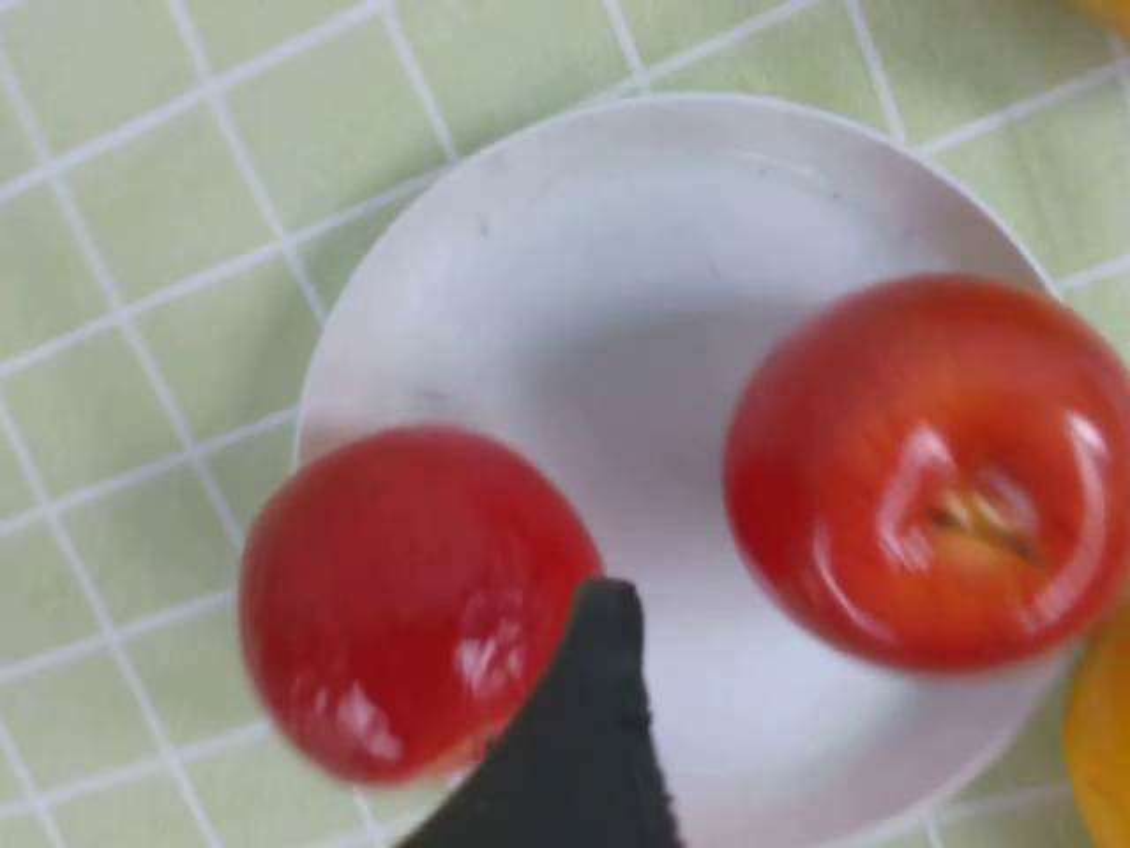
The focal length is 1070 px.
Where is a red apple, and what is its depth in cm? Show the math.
Position in the image: (927, 449)
Endpoints: (926, 276), (926, 670)
Size in pixels = 670 − 276 = 394 px
Real size ≈ 7.3 cm
Distance = focal length × real size ÷ size in pixels = 1070 × 7.3 ÷ 394 = 19.8 cm
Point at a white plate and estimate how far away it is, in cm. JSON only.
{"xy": [578, 299], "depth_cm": 26.3}
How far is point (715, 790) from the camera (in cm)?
27.6
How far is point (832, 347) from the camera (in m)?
0.195
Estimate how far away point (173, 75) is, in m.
0.270
